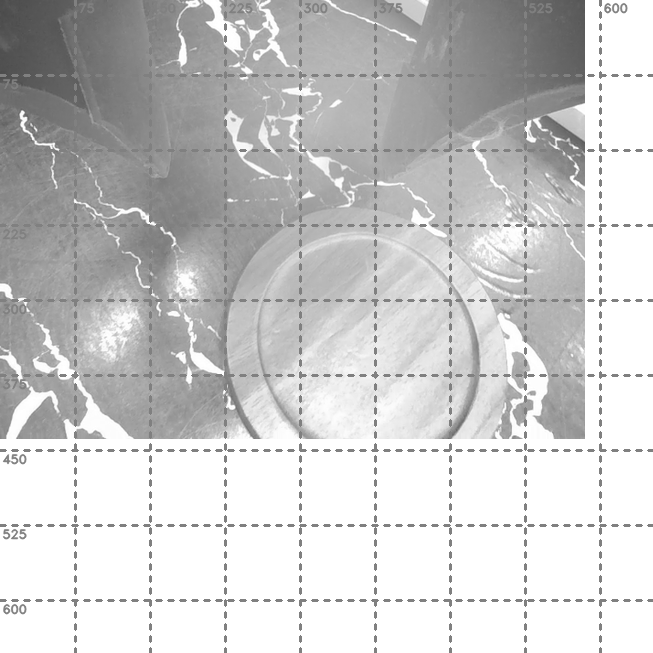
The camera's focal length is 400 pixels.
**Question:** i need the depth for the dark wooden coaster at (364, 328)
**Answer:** 5.1 inches

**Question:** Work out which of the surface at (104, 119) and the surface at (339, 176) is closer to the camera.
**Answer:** the surface at (104, 119)

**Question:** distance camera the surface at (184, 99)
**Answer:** 6.4 inches

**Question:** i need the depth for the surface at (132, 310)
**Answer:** 5.0 inches

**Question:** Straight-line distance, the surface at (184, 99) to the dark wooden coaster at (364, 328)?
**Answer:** 4.5 inches

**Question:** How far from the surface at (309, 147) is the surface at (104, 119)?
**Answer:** 3.5 inches

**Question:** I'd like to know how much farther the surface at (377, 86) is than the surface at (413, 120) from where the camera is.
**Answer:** 2.2 inches

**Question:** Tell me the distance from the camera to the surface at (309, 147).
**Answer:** 6.3 inches

